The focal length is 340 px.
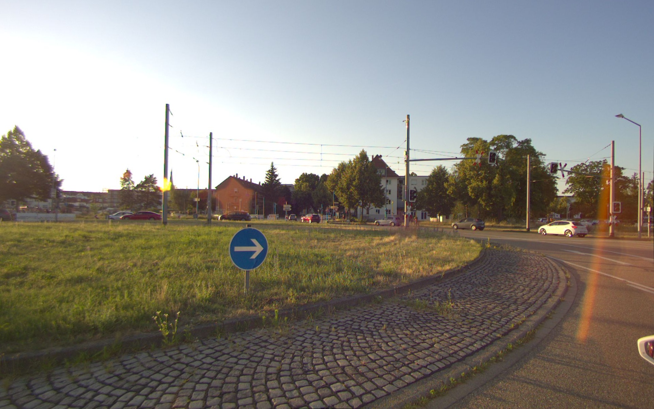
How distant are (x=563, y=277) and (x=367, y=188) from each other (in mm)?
48166

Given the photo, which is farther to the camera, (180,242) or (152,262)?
(180,242)

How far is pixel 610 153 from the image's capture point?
31362mm

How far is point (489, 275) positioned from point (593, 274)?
3.38 metres

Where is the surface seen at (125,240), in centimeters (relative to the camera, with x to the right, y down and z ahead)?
(-640, 101, 1052)

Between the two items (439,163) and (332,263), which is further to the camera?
(439,163)

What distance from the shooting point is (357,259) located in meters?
8.37

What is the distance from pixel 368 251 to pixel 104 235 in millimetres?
8750

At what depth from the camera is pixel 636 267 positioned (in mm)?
10039

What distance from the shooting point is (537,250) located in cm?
1391

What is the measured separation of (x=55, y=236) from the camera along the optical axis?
34.6ft

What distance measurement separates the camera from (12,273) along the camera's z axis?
5639mm

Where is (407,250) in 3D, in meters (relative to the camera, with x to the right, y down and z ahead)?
(2.51, 1.34, 10.80)

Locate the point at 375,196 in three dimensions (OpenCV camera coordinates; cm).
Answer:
(767, -160, 5594)

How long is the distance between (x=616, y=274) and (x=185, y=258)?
10.6 m

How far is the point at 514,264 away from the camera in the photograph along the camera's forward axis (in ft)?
30.0

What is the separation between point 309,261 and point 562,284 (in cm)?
530

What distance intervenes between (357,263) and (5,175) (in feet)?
235

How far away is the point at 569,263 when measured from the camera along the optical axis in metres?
10.3

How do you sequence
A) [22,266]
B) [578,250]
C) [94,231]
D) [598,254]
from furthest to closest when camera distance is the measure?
[578,250], [598,254], [94,231], [22,266]

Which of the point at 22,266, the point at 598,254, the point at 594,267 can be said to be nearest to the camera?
the point at 22,266

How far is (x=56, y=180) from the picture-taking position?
58.4 metres

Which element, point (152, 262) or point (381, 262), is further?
point (381, 262)
